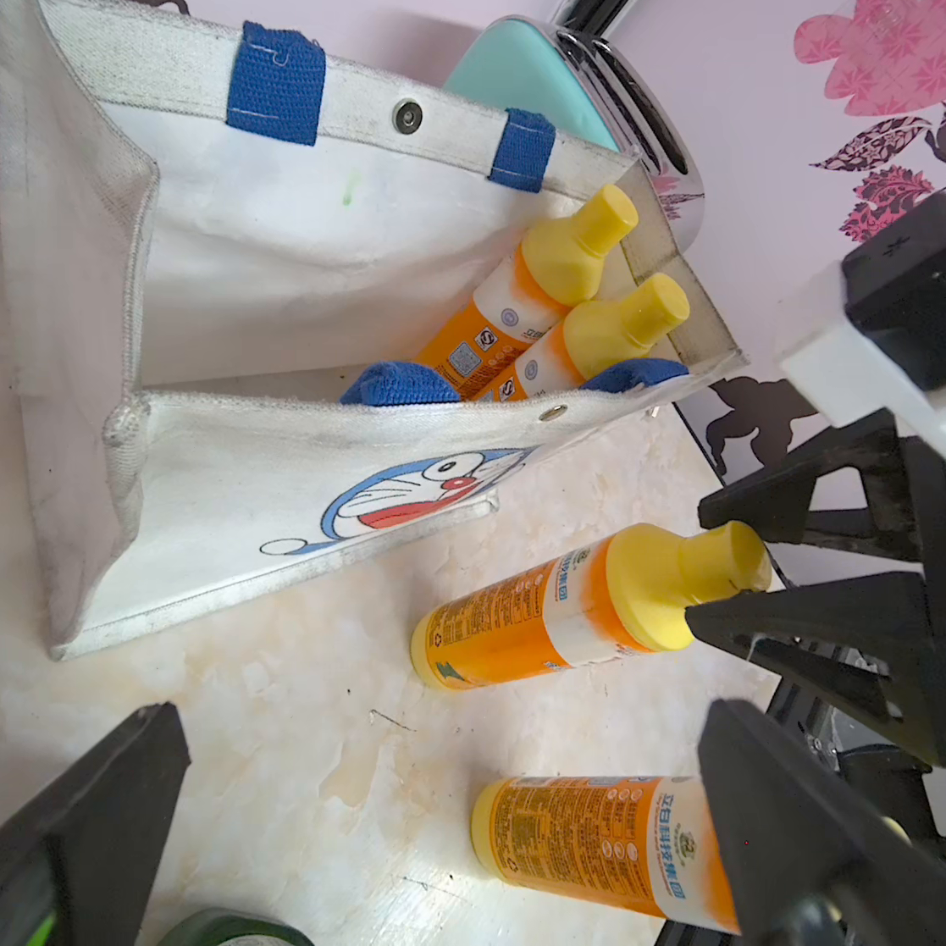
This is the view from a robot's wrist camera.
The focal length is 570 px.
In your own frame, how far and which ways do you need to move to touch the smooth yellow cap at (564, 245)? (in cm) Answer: Right: 7.2 cm / up: 2.4 cm / forward: 26.5 cm
